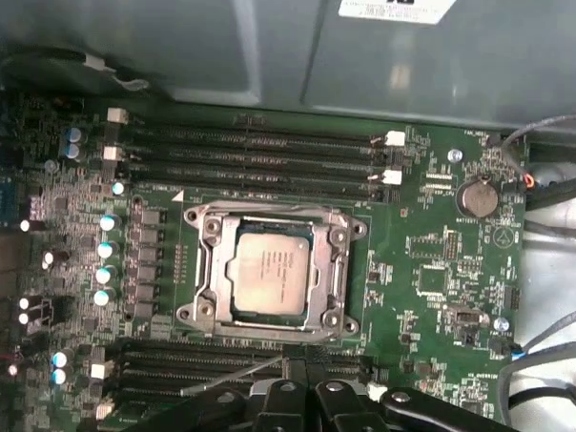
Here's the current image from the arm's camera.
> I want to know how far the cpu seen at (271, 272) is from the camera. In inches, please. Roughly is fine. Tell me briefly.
Seen from the camera, the cpu seen at (271, 272) lies at a depth of 8 inches.
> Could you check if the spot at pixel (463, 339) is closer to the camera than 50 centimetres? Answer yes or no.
yes
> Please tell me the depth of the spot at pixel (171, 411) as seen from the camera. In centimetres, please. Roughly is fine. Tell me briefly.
The camera is separated from the spot at pixel (171, 411) by 10 centimetres.
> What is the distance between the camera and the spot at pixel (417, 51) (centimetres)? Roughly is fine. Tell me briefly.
The z-distance from the camera to the spot at pixel (417, 51) is 14 centimetres.
